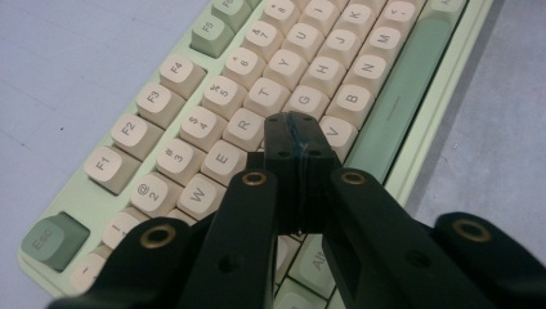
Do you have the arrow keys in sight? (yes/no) no
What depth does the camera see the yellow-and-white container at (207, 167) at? yellow-and-white container not found
So how far is the letter keys at (244, 125) from the spot at (497, 171)? 12.3 cm
Find the depth of the spot at (228, 95). 13.3 cm
